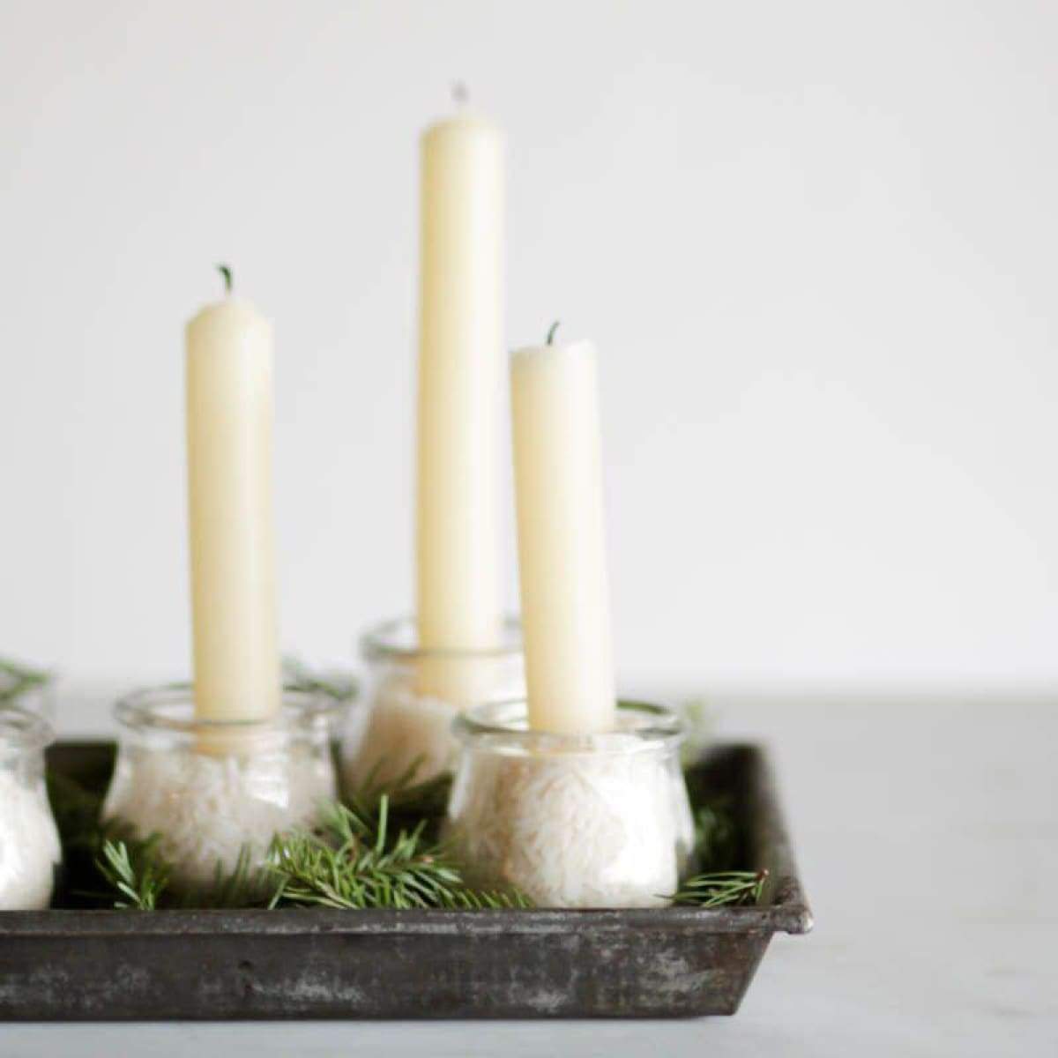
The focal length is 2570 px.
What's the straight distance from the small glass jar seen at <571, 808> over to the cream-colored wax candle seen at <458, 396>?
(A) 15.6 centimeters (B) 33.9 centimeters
(A)

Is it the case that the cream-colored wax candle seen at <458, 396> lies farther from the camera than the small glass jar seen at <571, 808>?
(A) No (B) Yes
(B)

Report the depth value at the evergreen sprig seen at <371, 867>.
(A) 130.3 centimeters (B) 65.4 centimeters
(B)

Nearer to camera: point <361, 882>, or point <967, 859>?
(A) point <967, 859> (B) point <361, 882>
(B)

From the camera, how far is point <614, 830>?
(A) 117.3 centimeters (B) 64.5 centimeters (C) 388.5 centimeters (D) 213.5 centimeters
(B)

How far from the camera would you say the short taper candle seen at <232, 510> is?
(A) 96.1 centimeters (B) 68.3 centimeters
(B)

